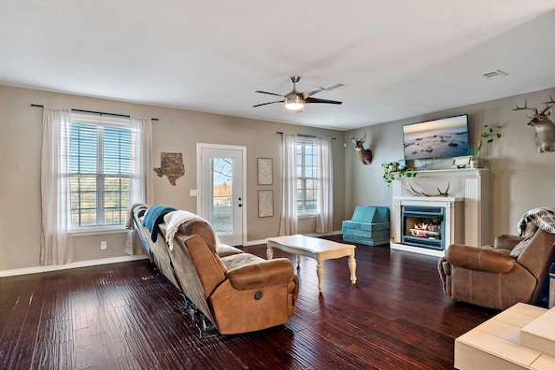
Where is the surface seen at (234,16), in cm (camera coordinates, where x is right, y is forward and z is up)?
(-36, 281, 145)

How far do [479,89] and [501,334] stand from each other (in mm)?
3868

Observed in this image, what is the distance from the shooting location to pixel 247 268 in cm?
267

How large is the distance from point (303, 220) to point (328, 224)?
27.9 inches

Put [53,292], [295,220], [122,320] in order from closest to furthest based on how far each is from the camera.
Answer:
[122,320]
[53,292]
[295,220]

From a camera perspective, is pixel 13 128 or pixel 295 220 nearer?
pixel 13 128

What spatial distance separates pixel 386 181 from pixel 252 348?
18.8 ft

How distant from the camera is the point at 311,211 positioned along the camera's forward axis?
7.92m

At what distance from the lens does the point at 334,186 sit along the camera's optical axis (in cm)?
828

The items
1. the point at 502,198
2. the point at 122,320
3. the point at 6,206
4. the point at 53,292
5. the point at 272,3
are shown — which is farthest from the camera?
the point at 502,198

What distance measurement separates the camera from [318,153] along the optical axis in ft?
26.1

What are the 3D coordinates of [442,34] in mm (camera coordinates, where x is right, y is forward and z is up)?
(1589, 3150, 1454)

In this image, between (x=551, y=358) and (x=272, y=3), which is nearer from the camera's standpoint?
(x=551, y=358)

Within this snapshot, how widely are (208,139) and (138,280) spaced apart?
2.99 metres

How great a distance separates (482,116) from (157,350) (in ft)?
19.9

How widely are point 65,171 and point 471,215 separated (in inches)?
260

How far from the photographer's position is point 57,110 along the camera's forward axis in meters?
4.96

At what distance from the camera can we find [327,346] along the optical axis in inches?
102

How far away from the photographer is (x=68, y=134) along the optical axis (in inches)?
198

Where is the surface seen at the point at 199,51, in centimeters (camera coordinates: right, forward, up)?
(-84, 354, 144)

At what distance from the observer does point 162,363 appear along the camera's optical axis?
236 cm

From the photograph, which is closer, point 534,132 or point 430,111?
point 534,132

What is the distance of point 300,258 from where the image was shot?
5.29 m
